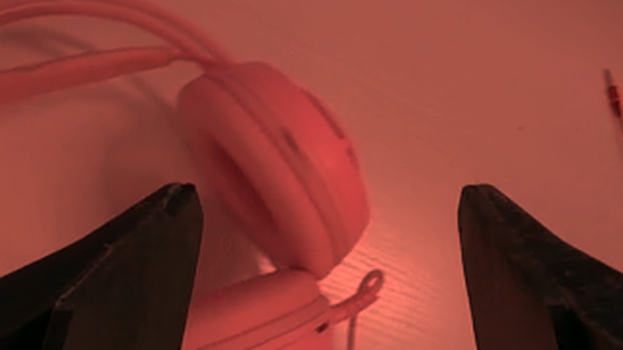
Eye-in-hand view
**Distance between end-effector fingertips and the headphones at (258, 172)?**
Looks like 15.6 cm.

